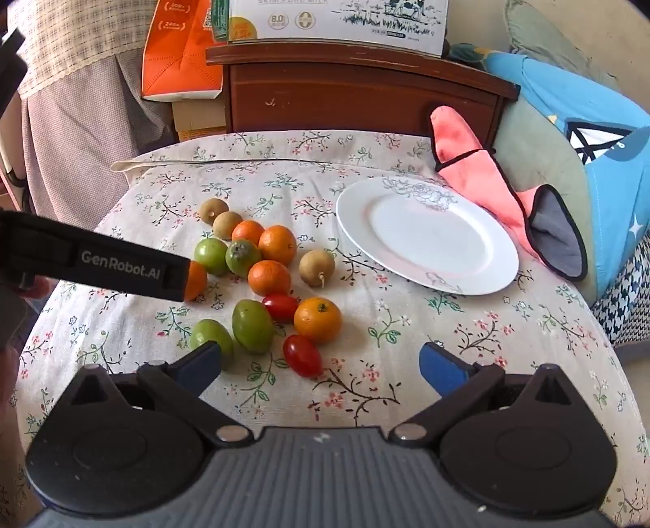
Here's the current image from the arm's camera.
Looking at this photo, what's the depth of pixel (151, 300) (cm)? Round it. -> Maybe 22 cm.
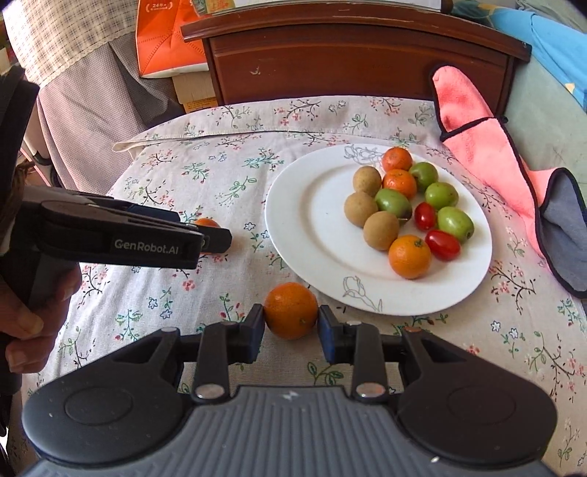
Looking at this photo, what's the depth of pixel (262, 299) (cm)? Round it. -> Maybe 19 cm.
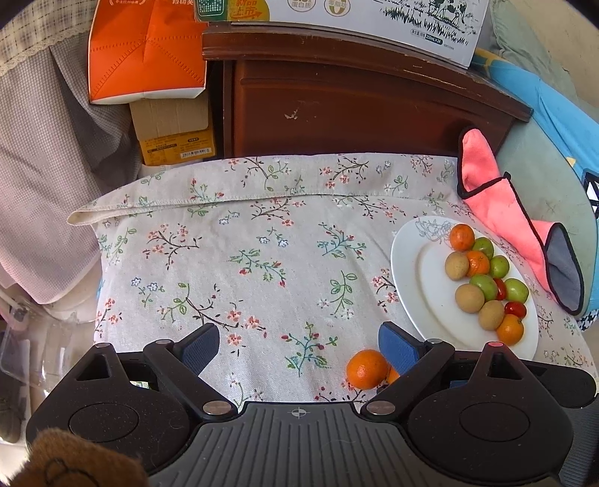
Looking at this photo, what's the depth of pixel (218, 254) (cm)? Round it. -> Maybe 25 cm.
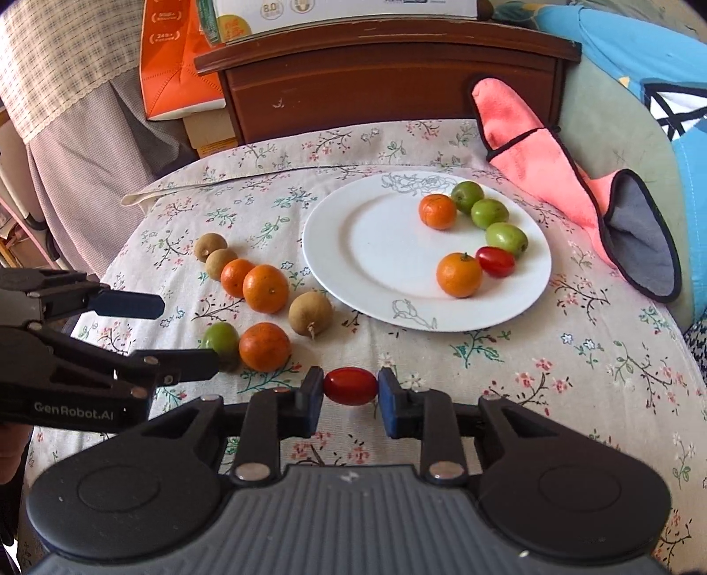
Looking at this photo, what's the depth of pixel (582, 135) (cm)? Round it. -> Maybe 31 cm.
